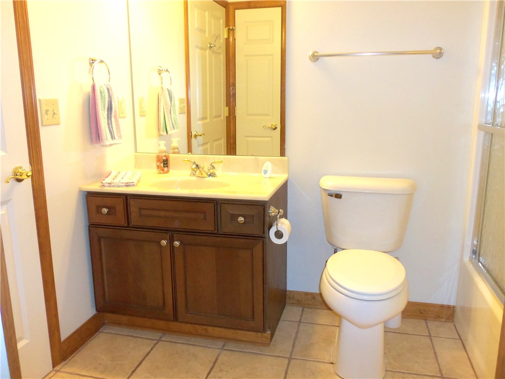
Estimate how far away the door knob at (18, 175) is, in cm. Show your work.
Edges: (6, 178), (31, 176)
Physical size ≈ 9.7 cm
Apparent size = √((31 − 6)² + (178 − 176)²) = 25 px
Focal length ≈ 410 px
Depth = focal length × physical size / apparent size = 410 × 9.7 / 25 = 159.1 cm
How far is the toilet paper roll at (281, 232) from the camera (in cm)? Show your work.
Edges: (280, 218), (280, 244)
Physical size ≈ 12.4 cm
Apparent size = 244 − 218 = 26 px
Depth = focal length × physical size / apparent size = 410 × 12.4 / 26 = 195.5 cm
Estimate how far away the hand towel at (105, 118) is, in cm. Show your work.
Edges: (100, 83), (107, 145)
Physical size ≈ 31.7 cm
Apparent size = √((107 − 100)² + (145 − 83)²) = 62 px
Depth = focal length × physical size / apparent size = 410 × 31.7 / 62 = 209.6 cm
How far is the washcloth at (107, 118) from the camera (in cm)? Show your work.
Edges: (101, 83), (107, 145)
Physical size ≈ 31.6 cm
Apparent size = √((107 − 101)² + (145 − 83)²) = 62 px
Depth = focal length × physical size / apparent size = 410 × 31.6 / 62 = 209.0 cm
